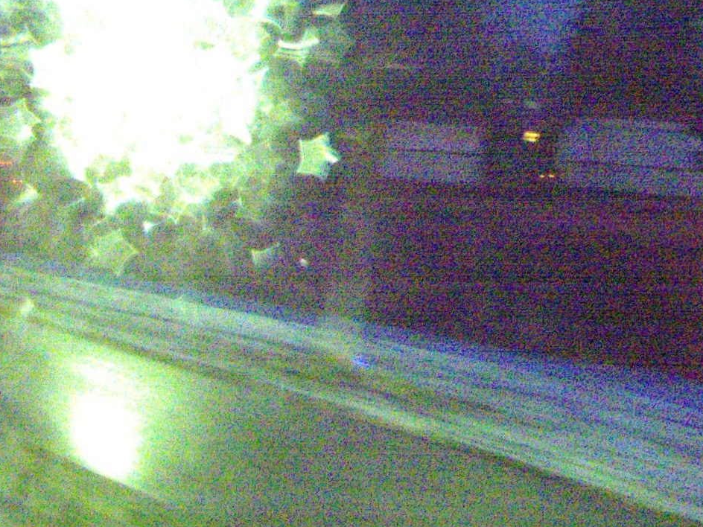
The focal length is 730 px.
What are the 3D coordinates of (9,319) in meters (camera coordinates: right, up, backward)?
(-3.81, -0.62, -7.81)

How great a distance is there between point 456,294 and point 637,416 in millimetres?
10879

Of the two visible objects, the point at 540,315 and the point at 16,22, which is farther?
the point at 16,22

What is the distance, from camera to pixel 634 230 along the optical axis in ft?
64.7

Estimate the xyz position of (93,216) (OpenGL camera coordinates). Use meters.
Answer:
(-8.15, 1.40, -22.35)

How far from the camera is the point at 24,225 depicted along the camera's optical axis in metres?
22.6

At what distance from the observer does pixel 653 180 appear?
23.0 meters

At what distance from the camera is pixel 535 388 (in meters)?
10.8

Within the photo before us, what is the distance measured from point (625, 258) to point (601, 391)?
327 inches

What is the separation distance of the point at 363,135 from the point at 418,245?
12265mm

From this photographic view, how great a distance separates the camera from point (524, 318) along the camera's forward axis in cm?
1987

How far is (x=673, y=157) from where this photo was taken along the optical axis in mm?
22972

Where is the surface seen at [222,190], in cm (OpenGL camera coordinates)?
(-389, 210, -2165)

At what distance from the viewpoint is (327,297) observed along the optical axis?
68.3ft

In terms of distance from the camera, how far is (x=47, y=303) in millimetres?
10325

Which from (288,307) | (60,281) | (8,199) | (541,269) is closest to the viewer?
(60,281)

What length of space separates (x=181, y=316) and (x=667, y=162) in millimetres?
16618

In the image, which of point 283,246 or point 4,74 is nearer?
point 283,246

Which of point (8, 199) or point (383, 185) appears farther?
point (8, 199)

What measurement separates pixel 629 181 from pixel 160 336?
17.7 m

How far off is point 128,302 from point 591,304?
39.3ft

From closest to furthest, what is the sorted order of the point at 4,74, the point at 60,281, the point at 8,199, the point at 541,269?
the point at 60,281, the point at 541,269, the point at 8,199, the point at 4,74

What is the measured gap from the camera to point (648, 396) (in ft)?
42.0
